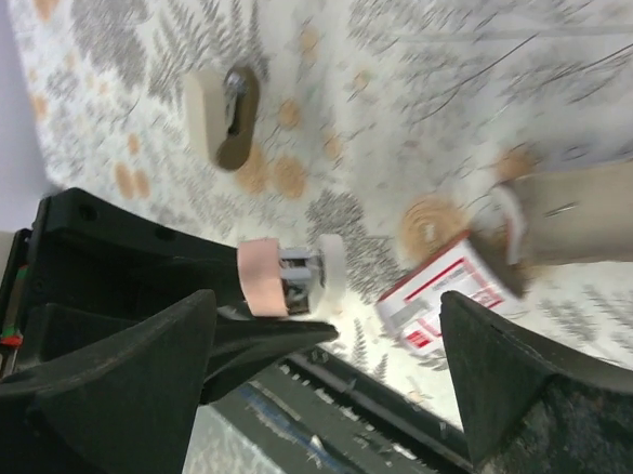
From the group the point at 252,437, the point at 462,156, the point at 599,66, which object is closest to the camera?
the point at 599,66

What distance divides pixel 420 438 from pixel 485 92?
216 millimetres

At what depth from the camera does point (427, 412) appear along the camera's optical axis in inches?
10.50

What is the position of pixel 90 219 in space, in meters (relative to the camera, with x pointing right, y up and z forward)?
(-0.092, 0.007, 0.175)

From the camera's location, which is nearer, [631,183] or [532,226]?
[631,183]

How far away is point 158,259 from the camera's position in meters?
0.187

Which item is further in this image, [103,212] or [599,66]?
[103,212]

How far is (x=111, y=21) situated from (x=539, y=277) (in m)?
0.397

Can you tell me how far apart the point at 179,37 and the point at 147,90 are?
0.229 feet

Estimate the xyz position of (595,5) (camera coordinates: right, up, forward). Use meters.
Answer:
(0.097, 0.081, 0.146)

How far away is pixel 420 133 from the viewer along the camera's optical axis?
205 millimetres

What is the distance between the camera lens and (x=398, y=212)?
225 mm

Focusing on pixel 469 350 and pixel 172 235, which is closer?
pixel 469 350

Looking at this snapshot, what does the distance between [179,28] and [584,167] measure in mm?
285

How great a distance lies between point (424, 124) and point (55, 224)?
16.4 centimetres

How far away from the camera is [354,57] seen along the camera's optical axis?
0.219m

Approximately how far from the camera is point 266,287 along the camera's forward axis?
164 millimetres

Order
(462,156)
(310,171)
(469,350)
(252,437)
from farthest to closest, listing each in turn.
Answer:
(252,437) > (310,171) > (462,156) > (469,350)

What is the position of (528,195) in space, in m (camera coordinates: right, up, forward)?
(0.088, 0.017, 0.173)

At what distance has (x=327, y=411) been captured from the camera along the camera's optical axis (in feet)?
1.036

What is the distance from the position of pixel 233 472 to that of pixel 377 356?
0.299 m

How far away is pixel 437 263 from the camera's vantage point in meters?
0.196

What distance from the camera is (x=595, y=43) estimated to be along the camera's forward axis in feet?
0.486
